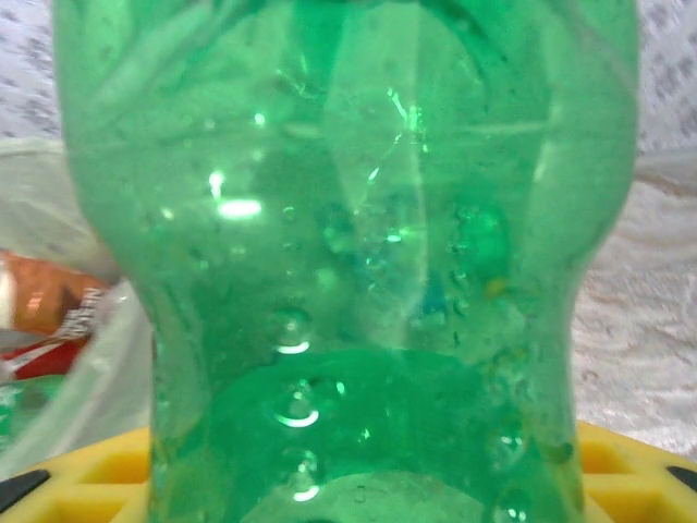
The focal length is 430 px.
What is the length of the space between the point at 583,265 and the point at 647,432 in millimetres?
179

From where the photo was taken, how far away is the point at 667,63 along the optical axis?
0.473m

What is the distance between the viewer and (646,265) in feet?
1.545

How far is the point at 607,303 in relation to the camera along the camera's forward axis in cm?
45.4

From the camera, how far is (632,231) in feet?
1.630

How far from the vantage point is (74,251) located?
345mm

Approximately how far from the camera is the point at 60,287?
0.329 m

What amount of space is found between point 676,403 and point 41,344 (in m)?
0.570

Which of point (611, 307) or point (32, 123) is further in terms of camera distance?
point (32, 123)

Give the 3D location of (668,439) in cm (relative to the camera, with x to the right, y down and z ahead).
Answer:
(28.5, 15.9, 37.7)

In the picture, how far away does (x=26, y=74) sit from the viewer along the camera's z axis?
474mm

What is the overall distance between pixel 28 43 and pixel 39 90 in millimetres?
61

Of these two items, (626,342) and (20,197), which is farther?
(626,342)

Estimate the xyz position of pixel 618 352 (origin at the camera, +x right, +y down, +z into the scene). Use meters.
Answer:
(0.270, 0.091, 0.424)

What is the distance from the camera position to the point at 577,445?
71 mm

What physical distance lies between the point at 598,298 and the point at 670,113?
10.64 inches

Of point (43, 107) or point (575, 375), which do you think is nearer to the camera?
point (575, 375)
